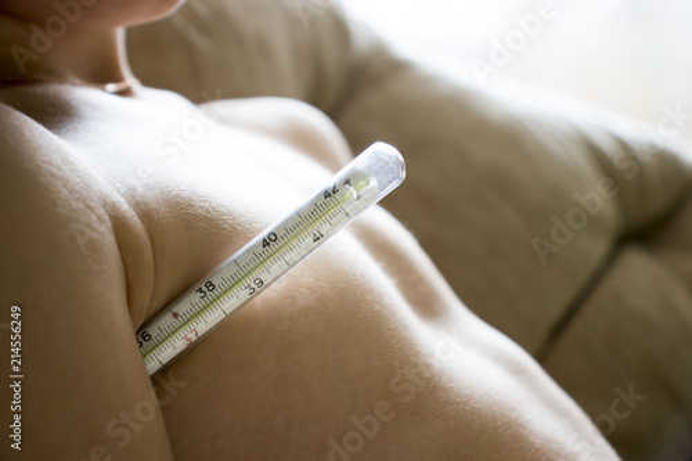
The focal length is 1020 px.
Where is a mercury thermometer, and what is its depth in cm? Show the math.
Position in the image: (271, 256)
Edges: (144, 356), (399, 154)
Size in the image = sqrt((399 - 144)^2 + (356 - 154)^2) = 325 px
True size: about 8.0 cm
Distance from the camera = focal length * true size / size in the image = 1020 * 8.0 / 325 = 25.1 cm
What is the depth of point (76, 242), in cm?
21.9
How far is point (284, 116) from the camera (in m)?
0.355
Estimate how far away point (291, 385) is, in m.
0.251
